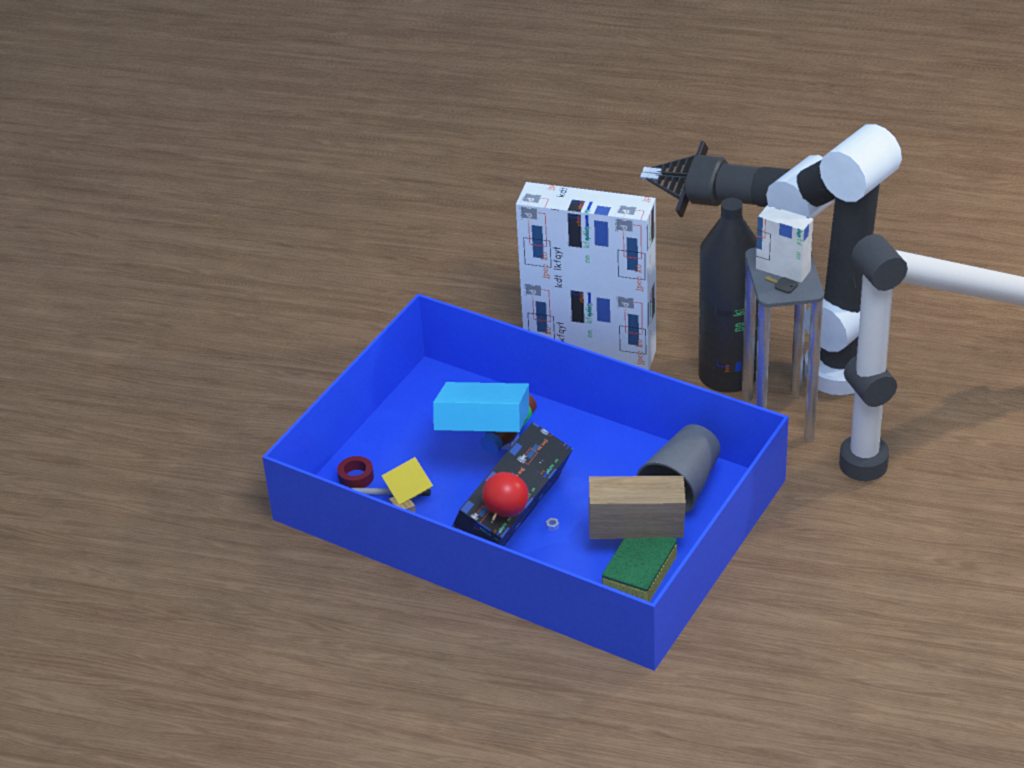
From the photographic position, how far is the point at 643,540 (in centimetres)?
286.1

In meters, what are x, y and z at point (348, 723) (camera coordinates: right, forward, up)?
(-0.207, 2.692, -0.430)

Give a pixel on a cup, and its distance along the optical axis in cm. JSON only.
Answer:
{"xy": [686, 460], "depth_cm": 290.2}

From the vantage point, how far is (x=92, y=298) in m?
3.379

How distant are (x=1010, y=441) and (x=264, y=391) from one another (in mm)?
1094

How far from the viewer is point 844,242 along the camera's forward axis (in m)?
2.955

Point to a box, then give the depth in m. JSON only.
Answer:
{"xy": [784, 243], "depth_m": 2.866}

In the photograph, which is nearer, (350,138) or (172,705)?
(172,705)

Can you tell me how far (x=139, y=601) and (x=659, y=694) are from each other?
71.8cm

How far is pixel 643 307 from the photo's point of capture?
309.5 cm

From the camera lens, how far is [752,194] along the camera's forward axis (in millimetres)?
3106

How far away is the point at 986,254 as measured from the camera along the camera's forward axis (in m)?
3.352

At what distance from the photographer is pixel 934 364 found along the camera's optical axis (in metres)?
3.159

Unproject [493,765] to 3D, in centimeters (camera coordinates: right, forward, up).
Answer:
(-2.3, 263.0, -47.2)

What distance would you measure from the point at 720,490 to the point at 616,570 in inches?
9.36

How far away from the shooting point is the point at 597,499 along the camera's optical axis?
2.827 meters

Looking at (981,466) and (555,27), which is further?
(555,27)

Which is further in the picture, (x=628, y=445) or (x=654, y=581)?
(x=628, y=445)

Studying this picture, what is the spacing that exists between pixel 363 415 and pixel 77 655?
0.564 metres
